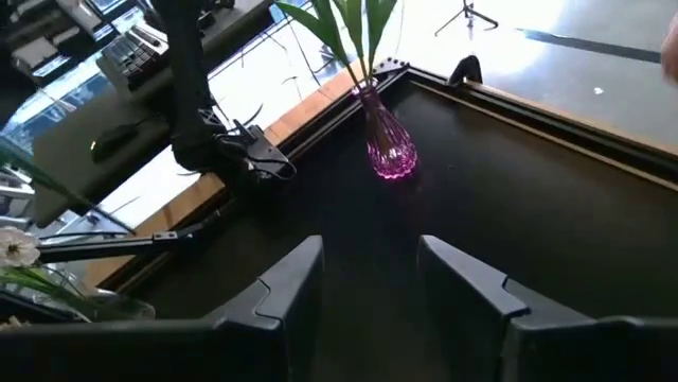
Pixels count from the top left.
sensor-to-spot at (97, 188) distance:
789 millimeters
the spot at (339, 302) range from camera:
422 millimeters
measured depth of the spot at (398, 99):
639 millimeters
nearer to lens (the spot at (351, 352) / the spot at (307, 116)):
the spot at (351, 352)
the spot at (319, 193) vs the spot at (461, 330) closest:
the spot at (461, 330)
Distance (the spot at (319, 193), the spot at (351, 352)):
256 millimeters
